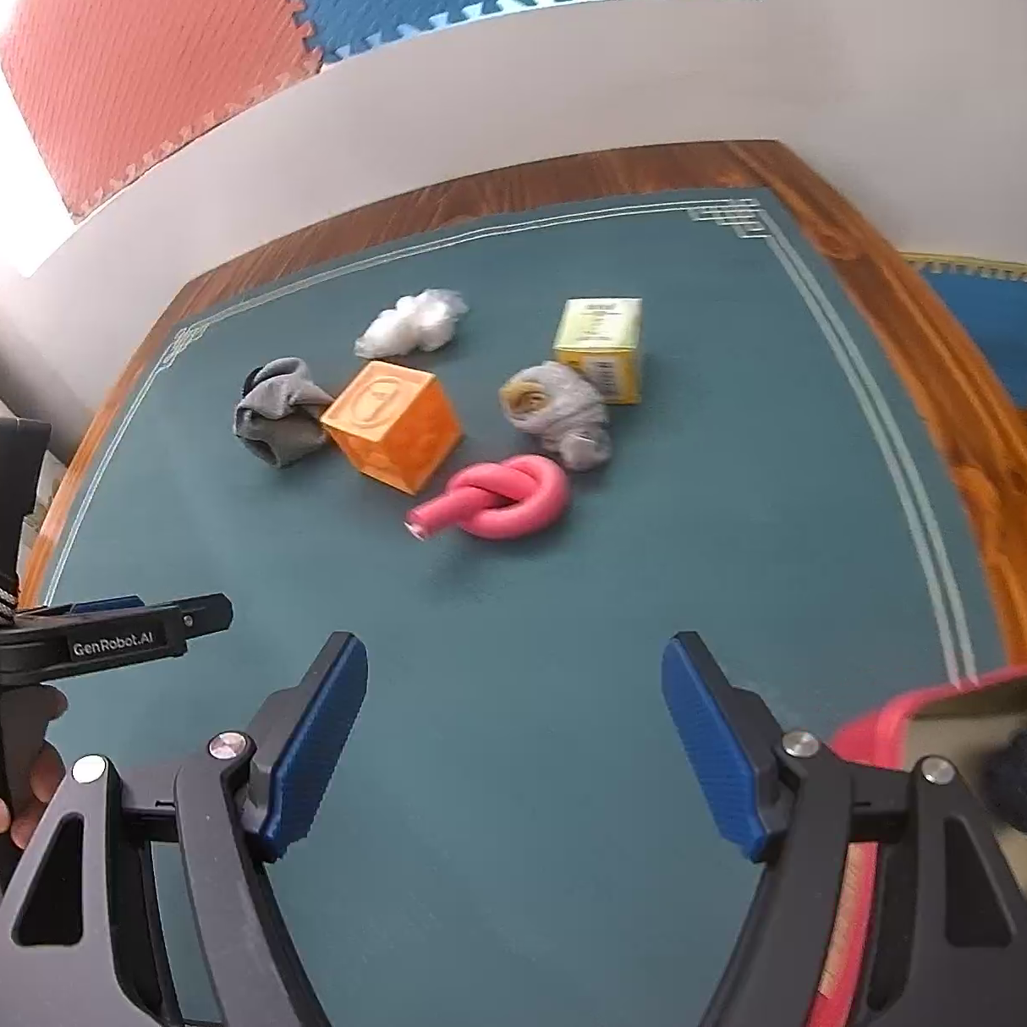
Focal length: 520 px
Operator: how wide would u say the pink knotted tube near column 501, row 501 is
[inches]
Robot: 1.7 in
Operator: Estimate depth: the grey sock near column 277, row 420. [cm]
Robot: 33.3 cm
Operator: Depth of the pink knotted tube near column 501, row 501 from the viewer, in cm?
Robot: 28.0 cm
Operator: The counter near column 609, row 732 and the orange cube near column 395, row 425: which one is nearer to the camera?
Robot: The counter
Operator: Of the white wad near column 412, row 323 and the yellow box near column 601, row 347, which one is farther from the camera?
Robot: The white wad
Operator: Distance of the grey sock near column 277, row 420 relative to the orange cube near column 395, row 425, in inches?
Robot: 4.5 in
